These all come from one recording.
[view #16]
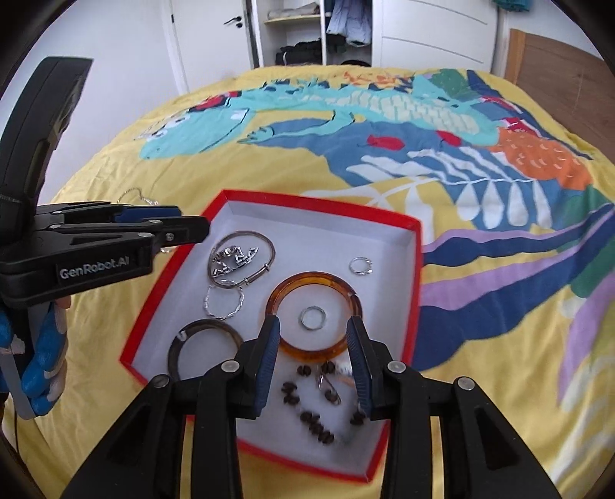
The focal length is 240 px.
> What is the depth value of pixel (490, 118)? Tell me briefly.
Around 38.7 centimeters.
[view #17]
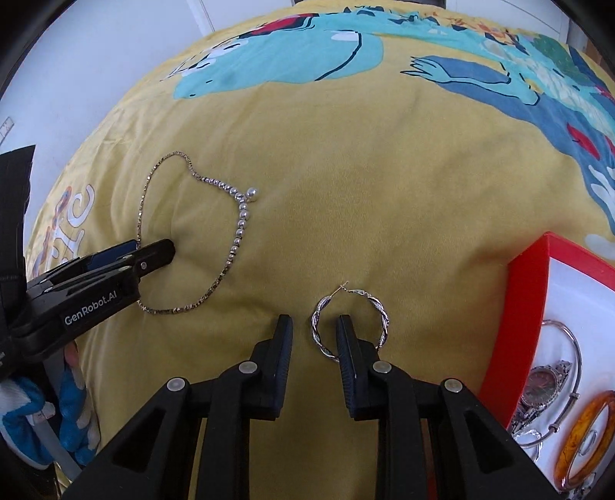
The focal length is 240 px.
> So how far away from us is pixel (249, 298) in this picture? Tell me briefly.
Roughly 10.9 centimeters.
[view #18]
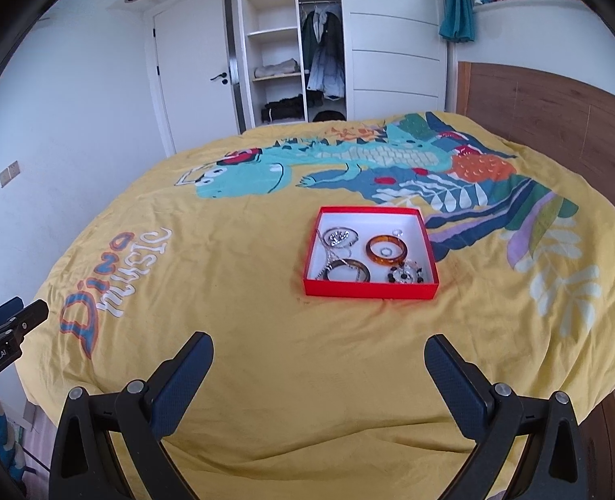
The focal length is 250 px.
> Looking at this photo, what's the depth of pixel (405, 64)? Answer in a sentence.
The depth is 126.3 centimeters.
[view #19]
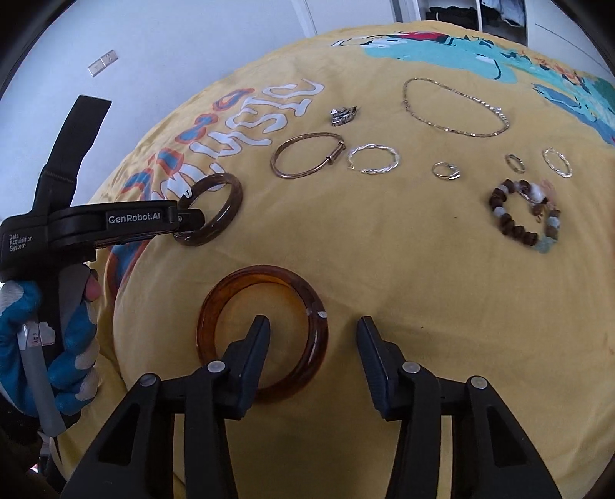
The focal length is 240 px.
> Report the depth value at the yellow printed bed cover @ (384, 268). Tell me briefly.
Roughly 12.1 centimeters from the viewpoint.
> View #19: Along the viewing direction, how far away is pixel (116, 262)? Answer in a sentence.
I'd estimate 19.5 centimeters.
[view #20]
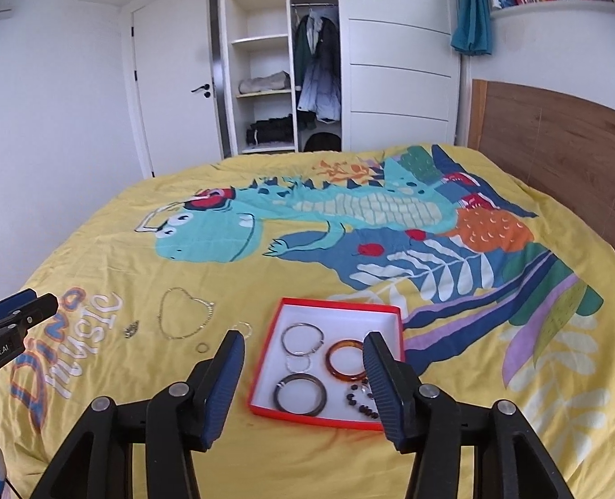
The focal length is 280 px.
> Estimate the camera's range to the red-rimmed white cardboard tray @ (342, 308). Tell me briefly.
About 46.1 centimeters from the camera.
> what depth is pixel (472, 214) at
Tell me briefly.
Somewhere near 68.7 centimeters.
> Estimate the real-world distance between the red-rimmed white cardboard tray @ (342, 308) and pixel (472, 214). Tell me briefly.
51.6 centimeters
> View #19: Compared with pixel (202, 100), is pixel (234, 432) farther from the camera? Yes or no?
No
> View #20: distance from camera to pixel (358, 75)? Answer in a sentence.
It's 134.7 centimeters away.
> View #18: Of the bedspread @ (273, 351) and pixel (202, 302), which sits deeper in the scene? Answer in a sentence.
Pixel (202, 302) lies farther out.
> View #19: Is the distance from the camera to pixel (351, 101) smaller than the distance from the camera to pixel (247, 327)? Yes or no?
No
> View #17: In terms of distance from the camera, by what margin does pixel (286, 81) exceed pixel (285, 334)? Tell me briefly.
8.3 centimeters farther.
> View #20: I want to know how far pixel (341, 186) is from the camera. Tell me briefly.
Looks like 95.0 centimeters.
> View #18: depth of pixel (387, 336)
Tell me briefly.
Close to 30.9 centimeters.
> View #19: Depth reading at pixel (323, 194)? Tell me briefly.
Somewhere near 15.9 centimeters.
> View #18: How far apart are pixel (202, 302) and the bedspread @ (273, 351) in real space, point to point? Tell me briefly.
Approximately 15.8 centimeters.
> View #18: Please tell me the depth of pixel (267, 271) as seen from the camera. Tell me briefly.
Approximately 43.3 centimeters.
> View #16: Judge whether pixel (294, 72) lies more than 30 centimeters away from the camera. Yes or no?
Yes
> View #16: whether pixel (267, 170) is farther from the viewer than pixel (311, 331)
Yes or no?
Yes
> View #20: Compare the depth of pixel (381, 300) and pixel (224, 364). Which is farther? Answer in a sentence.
That would be pixel (381, 300).
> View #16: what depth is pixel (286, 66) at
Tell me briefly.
Maybe 81.9 centimeters.
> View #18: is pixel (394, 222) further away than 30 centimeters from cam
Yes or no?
Yes
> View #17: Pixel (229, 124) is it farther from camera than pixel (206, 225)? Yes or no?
Yes
